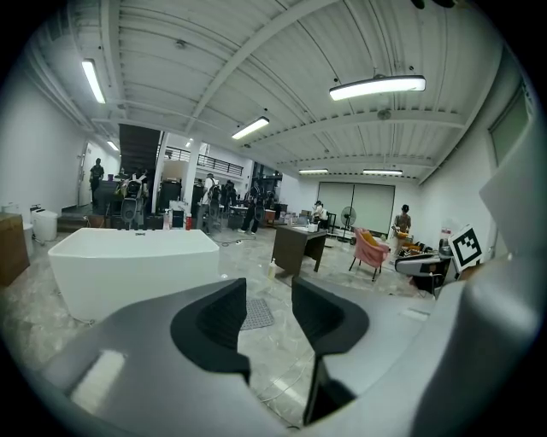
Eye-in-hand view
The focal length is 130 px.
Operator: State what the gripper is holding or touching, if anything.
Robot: Nothing; the jaws are empty.
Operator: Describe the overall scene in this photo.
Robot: A wide fisheye view shows a large, bright indoor space with white walls, a ribbed white ceiling with strip lights and a shiny marbled floor. Several people are standing or working among desks and equipment towards the back, with a white tub-like object, a dark desk and a pink chair nearer the camera. The gripper's two dark jaws are visible at the bottom.
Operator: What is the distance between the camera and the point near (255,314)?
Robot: approx. 3.4 feet
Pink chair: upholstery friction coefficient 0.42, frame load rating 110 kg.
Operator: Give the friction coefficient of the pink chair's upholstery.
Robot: The friction coefficient of the pink chair's upholstery is 0.42.
